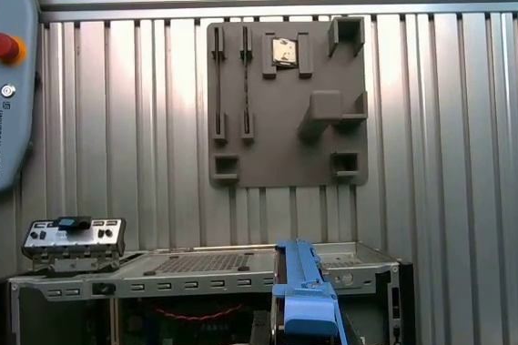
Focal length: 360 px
need width of the grey fixture plate -> Somewhere near 8.0 inches.
